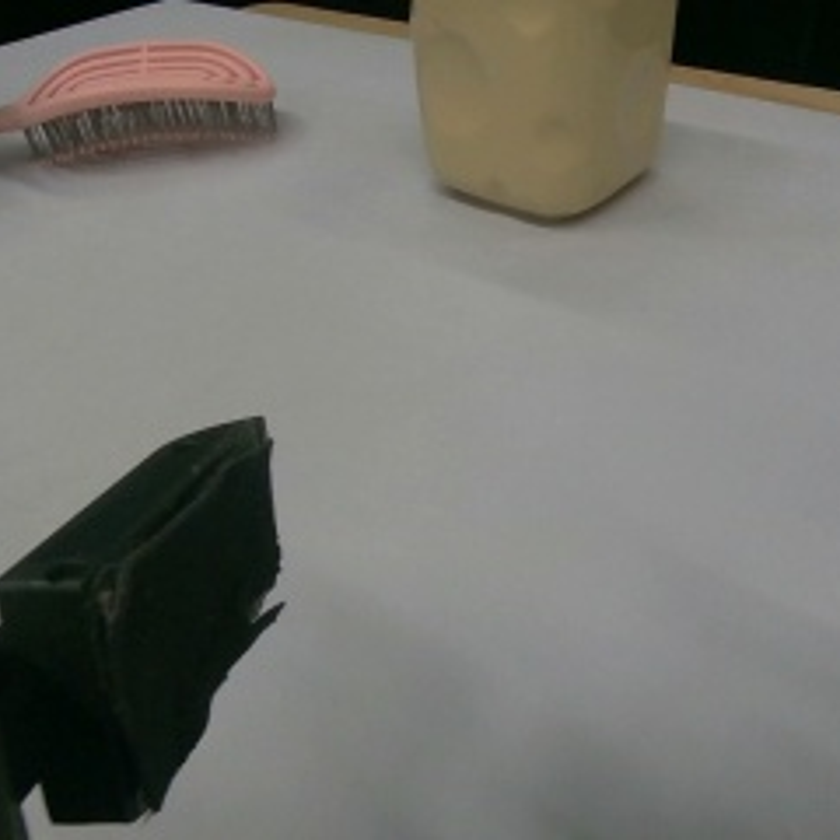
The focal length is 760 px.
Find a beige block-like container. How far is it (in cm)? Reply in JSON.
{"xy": [544, 71], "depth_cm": 26.2}
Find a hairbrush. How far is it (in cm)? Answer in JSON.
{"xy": [145, 96], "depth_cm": 35.6}
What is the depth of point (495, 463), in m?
0.205
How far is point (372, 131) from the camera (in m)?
0.388
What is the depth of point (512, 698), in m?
0.154
